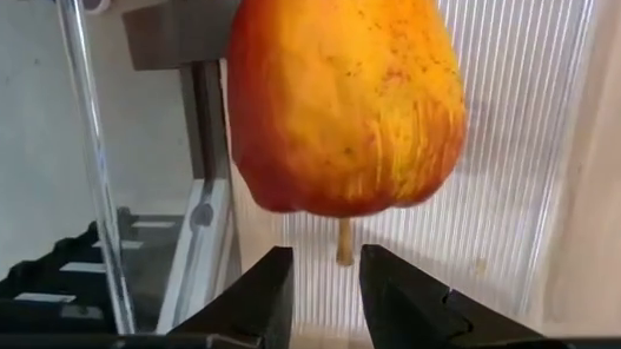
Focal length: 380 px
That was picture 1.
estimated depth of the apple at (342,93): 86 mm
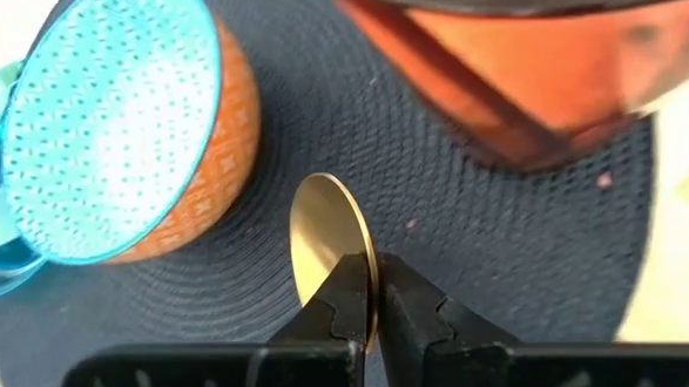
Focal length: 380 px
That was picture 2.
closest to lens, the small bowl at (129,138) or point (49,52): the small bowl at (129,138)
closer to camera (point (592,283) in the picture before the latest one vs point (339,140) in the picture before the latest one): point (339,140) in the picture before the latest one
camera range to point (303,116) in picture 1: 87 mm
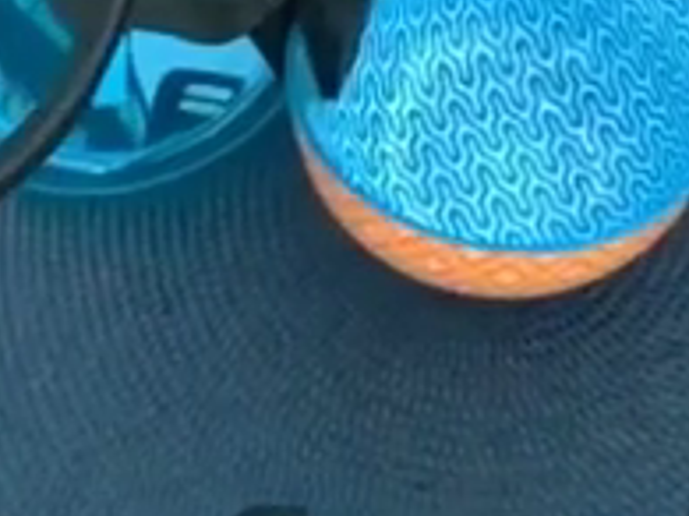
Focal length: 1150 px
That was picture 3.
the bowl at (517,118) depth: 310 mm
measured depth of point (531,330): 348 mm
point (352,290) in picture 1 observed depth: 184 mm
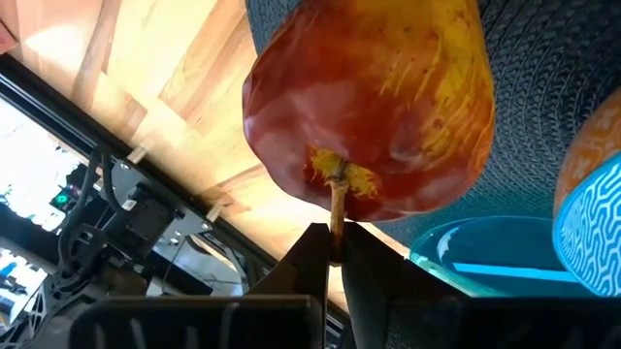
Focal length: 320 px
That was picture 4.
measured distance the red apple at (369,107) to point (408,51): 16 mm
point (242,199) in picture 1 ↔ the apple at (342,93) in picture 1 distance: 103 mm
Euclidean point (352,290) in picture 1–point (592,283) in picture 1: 107 mm
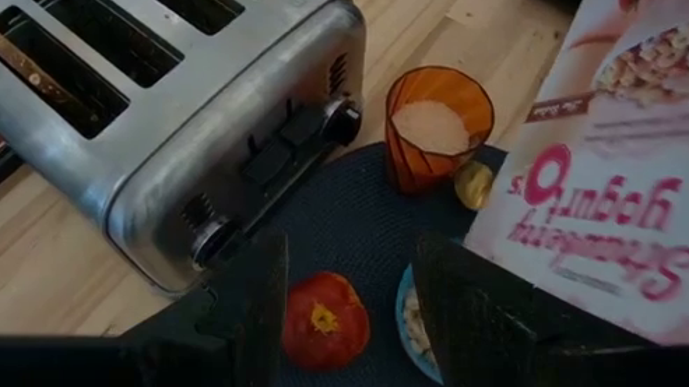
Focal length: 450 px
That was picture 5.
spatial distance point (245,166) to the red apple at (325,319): 127 mm
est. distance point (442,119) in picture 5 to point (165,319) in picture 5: 371 mm
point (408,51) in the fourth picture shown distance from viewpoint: 74 mm
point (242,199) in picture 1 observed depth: 177 mm
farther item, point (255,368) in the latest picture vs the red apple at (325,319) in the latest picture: the red apple at (325,319) in the latest picture
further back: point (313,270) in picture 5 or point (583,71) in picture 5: point (313,270) in picture 5
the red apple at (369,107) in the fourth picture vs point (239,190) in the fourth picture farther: point (239,190) in the fourth picture
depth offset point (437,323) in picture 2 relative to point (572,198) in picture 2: -72 mm
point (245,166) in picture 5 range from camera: 322 mm
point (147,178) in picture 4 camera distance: 342 mm
